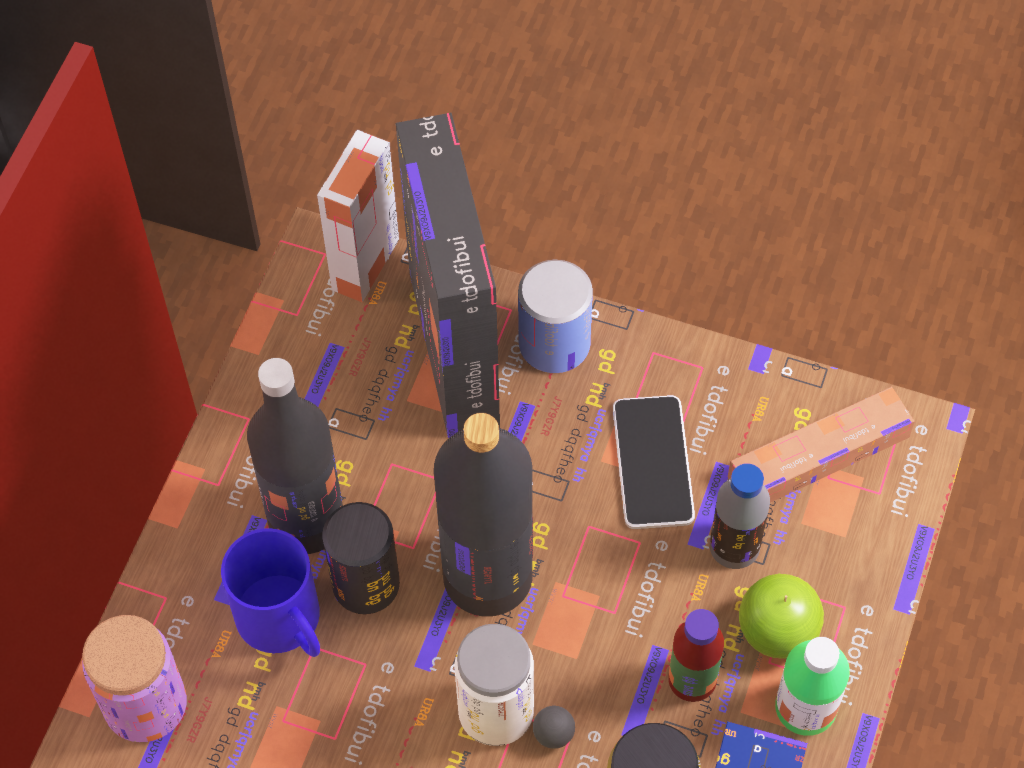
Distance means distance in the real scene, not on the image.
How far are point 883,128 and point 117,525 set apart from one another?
1439mm

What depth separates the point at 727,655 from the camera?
84.48 inches

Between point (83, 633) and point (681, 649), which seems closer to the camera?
point (681, 649)

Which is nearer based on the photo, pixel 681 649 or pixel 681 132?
pixel 681 649

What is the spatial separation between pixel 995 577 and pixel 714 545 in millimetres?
1124

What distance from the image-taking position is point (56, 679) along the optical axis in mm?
2754

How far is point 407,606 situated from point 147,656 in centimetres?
28.2

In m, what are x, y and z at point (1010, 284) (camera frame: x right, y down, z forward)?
(0.760, -0.152, 3.409)

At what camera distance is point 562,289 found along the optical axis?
87.21 inches

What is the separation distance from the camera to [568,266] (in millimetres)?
2228

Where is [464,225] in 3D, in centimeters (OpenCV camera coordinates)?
(-4.4, -14.6, 205.5)

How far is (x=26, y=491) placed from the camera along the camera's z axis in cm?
247.0

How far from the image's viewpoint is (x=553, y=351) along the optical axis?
225.0cm

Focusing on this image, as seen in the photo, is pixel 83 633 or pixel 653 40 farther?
pixel 653 40

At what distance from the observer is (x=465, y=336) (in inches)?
82.22

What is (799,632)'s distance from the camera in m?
2.090

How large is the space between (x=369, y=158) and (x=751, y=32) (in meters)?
1.571
